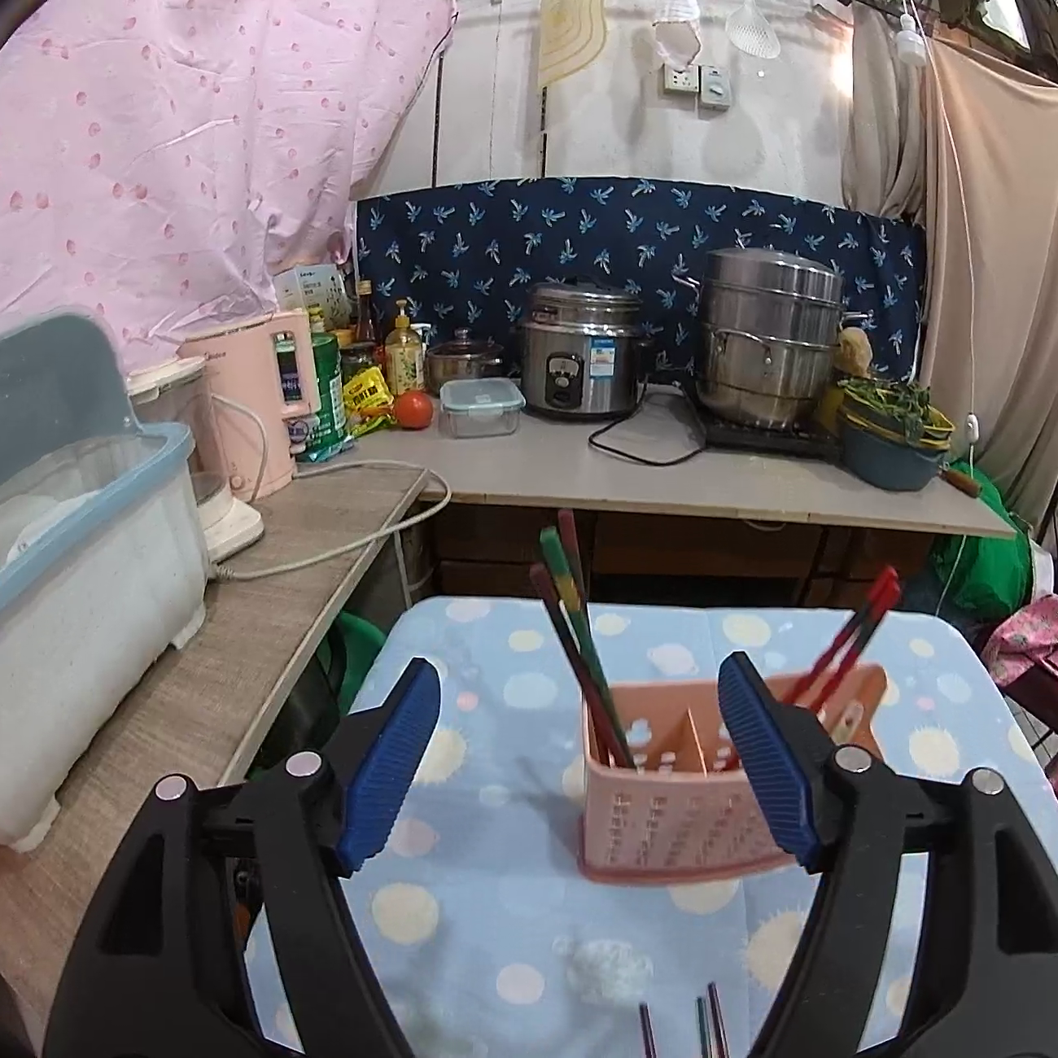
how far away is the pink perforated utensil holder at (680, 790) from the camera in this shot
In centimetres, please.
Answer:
21.6 cm
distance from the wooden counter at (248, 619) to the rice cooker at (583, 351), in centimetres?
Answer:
71.7 cm
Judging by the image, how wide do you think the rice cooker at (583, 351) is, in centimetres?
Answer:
23.1 cm
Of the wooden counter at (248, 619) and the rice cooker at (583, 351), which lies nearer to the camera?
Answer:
the wooden counter
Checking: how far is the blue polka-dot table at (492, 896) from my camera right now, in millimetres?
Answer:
265 mm
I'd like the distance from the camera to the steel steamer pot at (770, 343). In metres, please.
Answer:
0.773 m
